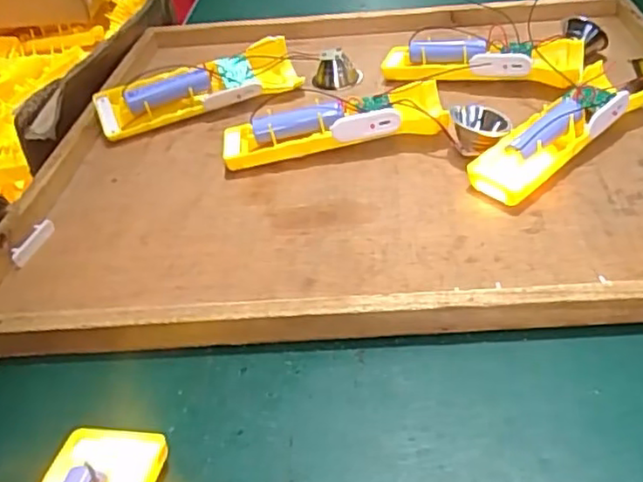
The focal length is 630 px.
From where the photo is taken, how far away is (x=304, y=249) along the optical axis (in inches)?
15.28

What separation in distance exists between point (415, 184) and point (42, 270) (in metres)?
0.24

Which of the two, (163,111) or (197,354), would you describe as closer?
(197,354)

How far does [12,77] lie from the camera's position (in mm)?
677

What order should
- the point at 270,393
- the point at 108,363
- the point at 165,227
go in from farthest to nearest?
the point at 165,227
the point at 108,363
the point at 270,393

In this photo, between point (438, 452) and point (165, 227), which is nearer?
point (438, 452)

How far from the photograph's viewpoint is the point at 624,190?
0.38 metres

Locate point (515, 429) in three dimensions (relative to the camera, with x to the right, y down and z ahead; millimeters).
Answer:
(88, 84, 283)

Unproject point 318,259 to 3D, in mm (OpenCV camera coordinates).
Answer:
(-1, 11, 380)

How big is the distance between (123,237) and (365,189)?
15.8 centimetres

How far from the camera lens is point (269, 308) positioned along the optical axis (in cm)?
33.0

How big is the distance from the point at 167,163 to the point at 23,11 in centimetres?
38.7

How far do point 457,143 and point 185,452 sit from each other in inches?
10.40

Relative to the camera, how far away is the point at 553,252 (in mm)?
354

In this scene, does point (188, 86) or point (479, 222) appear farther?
point (188, 86)

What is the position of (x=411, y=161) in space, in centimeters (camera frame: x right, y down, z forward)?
(6.5, -5.7, 44.3)

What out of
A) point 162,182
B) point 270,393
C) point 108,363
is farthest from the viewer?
point 162,182

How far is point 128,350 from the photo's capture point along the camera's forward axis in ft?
1.15

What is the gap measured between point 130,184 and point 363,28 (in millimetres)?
287

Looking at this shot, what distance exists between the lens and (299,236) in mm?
398

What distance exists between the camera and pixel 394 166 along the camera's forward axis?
442mm

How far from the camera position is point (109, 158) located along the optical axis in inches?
19.73

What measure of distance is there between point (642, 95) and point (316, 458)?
1.081ft
